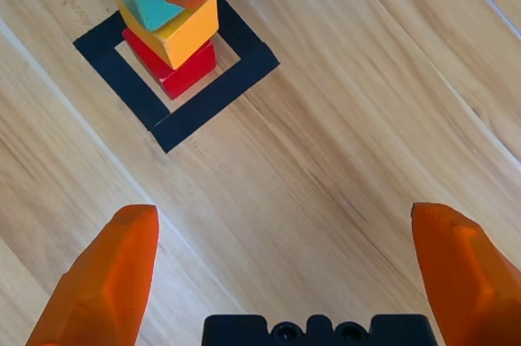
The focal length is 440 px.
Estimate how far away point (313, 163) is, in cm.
30.8
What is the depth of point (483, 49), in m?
0.32
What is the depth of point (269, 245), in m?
0.30
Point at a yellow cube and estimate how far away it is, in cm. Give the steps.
Position in the image: (182, 36)
Edge pixels: (134, 32), (217, 31)
Apparent size = √((217 - 134)² + (32 - 31)²) = 83 px
Physical size ≈ 4.6 cm
Distance from the camera = focal length · physical size / apparent size = 440 · 4.6 / 83 = 24.4 cm
